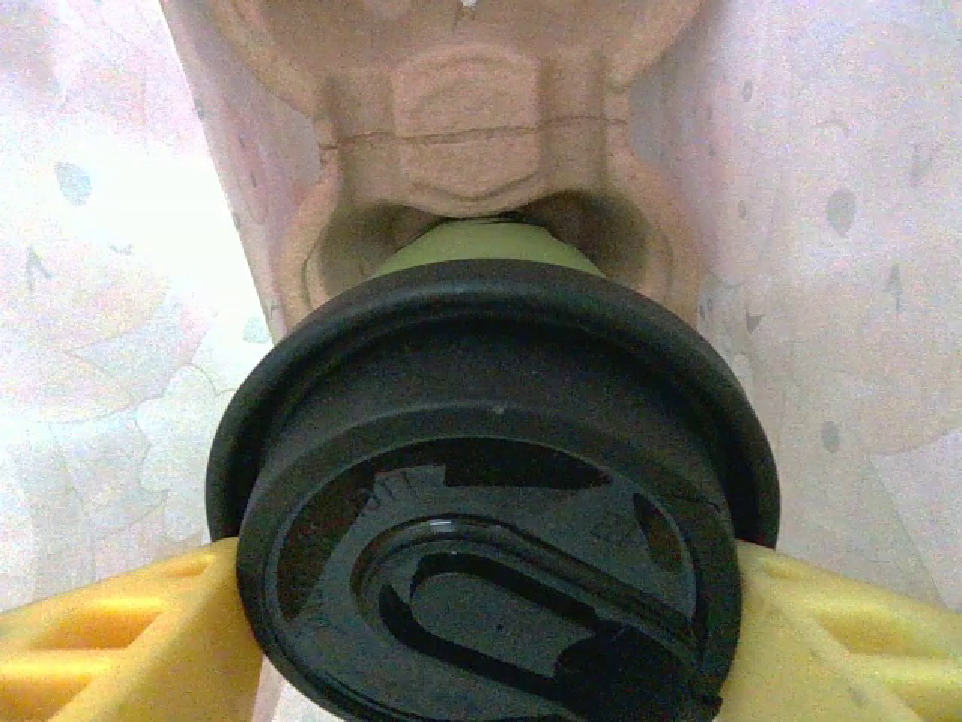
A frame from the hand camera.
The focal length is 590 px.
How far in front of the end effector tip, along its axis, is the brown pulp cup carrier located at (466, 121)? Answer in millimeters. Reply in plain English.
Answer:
Projected onto the approach axis, the distance from the fingertips to the brown pulp cup carrier located at (466, 121) comes to 76 mm.
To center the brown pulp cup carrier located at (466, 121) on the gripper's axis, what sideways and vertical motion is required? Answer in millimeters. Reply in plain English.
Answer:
The alignment correction needed for the brown pulp cup carrier located at (466, 121) in the end effector's frame is 5 mm to the left and 61 mm up.
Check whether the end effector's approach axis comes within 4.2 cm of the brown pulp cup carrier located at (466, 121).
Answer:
No
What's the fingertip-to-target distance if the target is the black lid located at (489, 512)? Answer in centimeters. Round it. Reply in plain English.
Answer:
The Euclidean distance from the gripper fingertips to the black lid located at (489, 512) is 3 cm.
